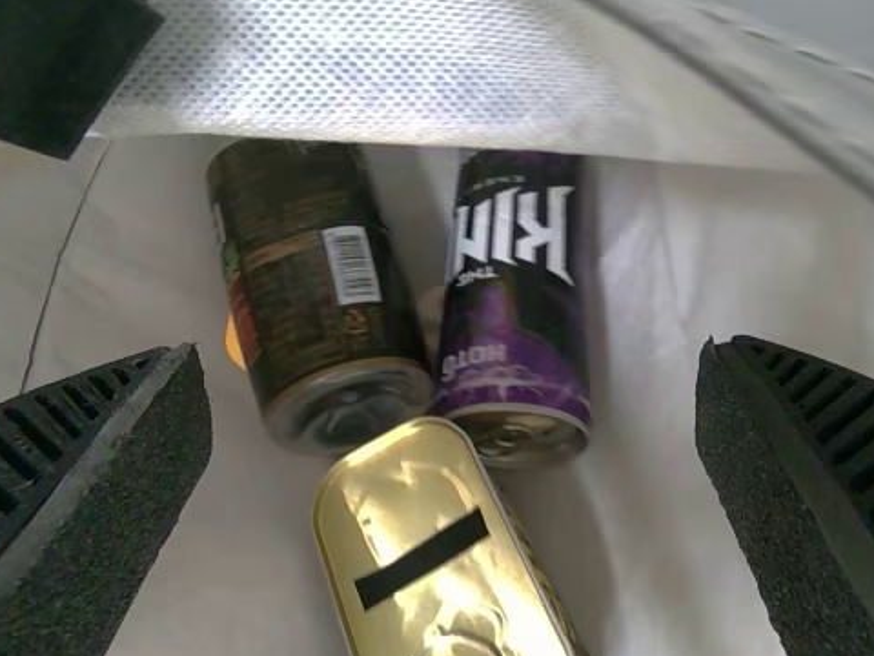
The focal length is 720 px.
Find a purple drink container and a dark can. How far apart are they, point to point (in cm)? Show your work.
Purple drink container: at (512, 297), depth ≈ 24.0 cm
Dark can: at (306, 288), depth ≈ 24.2 cm
Gap in the image plane ≈ 6.9 cm
Depth gap = 24.2 − 24.0 = 0.2 cm
Distance = √(gap in the image plane² + depth gap²) = √(6.9² + 0.2²) = 6.9 cm
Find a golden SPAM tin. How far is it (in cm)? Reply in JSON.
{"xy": [403, 516], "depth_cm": 22.0}
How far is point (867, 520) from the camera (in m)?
0.073
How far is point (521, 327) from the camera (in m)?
0.235
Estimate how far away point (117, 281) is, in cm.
29.7
